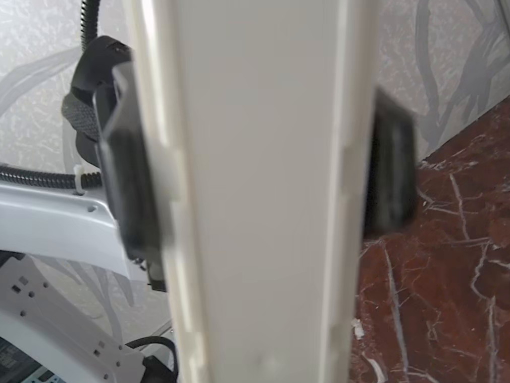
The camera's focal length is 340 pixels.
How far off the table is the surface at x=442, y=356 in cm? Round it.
0 cm.
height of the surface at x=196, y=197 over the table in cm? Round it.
34 cm.
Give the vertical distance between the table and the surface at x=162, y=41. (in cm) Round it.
36 cm.
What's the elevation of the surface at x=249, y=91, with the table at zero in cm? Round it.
35 cm.
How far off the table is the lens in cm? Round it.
35 cm.
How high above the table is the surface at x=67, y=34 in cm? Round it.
51 cm.
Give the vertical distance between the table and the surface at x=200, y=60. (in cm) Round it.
35 cm.
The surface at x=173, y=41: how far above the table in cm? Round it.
36 cm.
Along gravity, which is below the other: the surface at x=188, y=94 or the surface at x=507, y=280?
The surface at x=507, y=280.
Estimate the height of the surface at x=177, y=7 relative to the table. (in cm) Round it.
36 cm.
